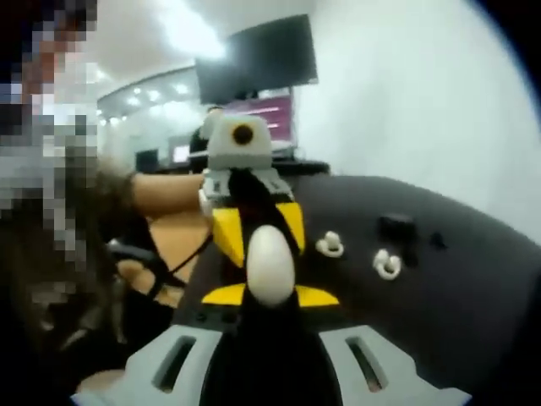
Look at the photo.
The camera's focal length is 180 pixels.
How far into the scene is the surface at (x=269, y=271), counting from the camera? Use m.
0.087 m
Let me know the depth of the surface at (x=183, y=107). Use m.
2.141 m
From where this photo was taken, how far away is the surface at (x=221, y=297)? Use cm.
8.4 cm
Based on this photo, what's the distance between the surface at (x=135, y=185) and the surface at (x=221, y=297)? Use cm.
31.5 cm
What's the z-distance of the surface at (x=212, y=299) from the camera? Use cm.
8.2 cm
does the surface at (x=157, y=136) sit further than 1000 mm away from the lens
yes
